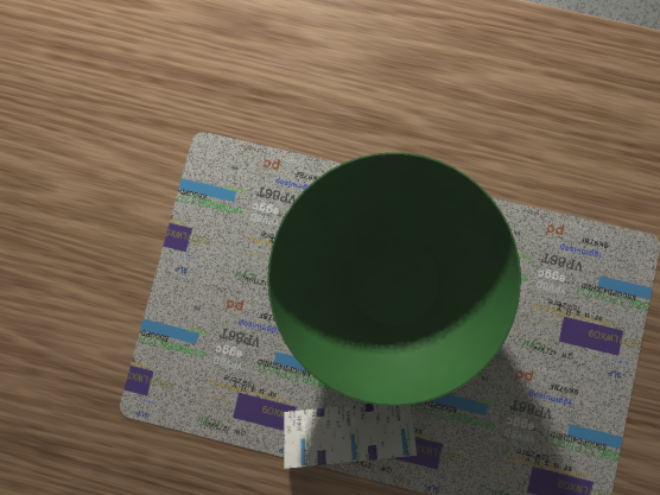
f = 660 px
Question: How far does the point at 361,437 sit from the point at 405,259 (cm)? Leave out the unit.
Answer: 20.5

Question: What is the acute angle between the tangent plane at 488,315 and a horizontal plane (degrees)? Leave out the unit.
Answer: 61

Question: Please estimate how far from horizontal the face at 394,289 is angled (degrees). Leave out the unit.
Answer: 0

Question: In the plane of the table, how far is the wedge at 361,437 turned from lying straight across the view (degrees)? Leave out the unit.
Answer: 6

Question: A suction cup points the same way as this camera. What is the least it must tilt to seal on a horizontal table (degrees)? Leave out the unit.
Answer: 8

